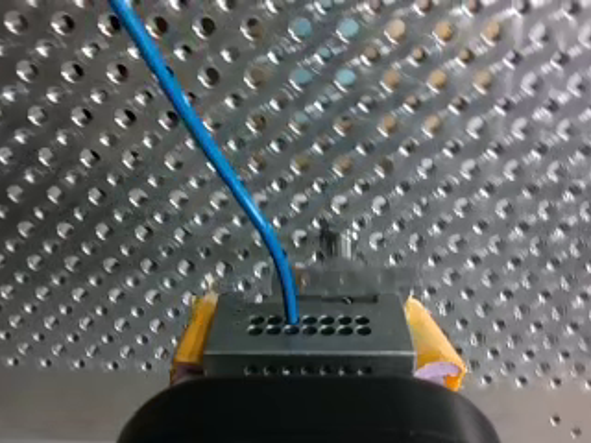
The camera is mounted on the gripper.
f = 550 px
> Depth reading at the dark grey connector at (309, 327), in cm?
11.3
> closer one? the surface at (146, 414) / the surface at (584, 349)
surface at (146, 414)
> distance camera the surface at (152, 161)
In cm, please.
26.7
> Is the separation between the surface at (71, 205) and the camera under 40 cm?
Yes.
